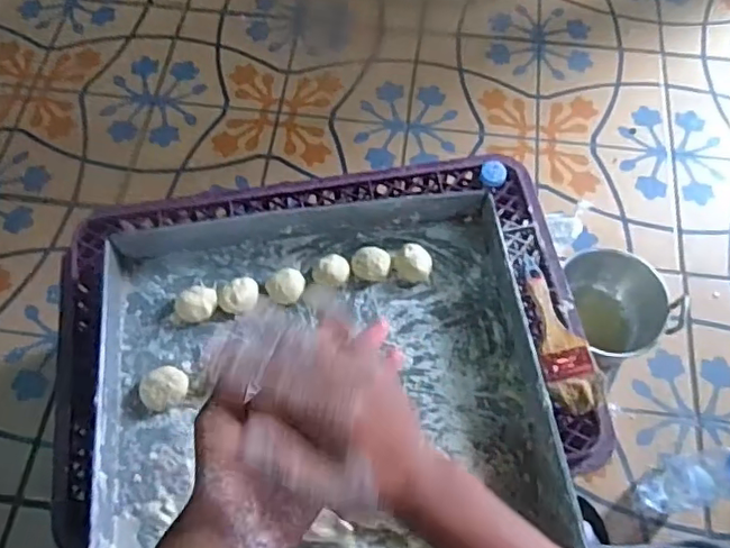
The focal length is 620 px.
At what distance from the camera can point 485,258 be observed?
2.522ft

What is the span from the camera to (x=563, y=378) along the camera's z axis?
0.693 metres

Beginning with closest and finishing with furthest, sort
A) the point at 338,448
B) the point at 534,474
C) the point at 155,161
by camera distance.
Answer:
the point at 338,448
the point at 534,474
the point at 155,161

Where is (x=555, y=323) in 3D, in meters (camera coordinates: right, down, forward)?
(0.220, 0.058, 0.722)

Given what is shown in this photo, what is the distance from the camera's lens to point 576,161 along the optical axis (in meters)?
1.182

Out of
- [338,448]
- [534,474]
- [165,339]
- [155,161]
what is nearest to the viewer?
[338,448]

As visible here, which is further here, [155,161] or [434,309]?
[155,161]

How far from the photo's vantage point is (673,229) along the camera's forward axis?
112.9 centimetres

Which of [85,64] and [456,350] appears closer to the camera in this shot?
[456,350]

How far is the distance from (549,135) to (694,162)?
0.930 ft

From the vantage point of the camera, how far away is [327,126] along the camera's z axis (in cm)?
120.6

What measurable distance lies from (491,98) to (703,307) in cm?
54.9

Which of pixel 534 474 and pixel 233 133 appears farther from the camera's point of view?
pixel 233 133

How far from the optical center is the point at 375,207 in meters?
0.774

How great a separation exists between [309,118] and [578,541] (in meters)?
0.893

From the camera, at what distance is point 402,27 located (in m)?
1.309

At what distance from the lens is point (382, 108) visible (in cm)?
122.9

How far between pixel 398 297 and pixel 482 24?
805 millimetres

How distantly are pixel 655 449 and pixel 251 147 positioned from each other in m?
0.869

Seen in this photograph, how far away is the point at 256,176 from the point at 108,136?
0.972 feet

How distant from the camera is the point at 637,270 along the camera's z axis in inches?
37.42

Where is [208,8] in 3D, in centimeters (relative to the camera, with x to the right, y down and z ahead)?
(-33.7, -57.1, 134.3)

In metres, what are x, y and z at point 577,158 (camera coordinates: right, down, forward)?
(0.403, -0.218, 1.184)
